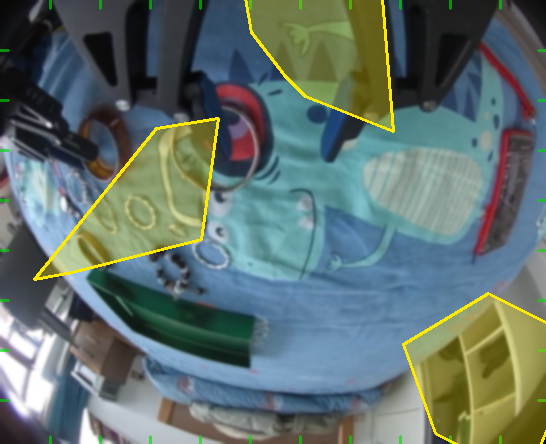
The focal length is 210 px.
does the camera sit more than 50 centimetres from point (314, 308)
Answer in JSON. {"answer": false}
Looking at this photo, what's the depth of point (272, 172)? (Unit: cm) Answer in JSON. {"answer_cm": 14.9}
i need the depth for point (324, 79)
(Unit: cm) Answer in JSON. {"answer_cm": 10.9}
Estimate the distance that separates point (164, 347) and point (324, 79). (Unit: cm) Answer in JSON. {"answer_cm": 80.6}
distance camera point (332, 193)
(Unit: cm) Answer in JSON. {"answer_cm": 15.2}
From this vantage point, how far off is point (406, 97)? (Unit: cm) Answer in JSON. {"answer_cm": 6.2}
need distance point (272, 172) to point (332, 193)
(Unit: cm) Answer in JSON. {"answer_cm": 4.7}
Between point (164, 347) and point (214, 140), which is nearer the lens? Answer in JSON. {"answer": "point (214, 140)"}
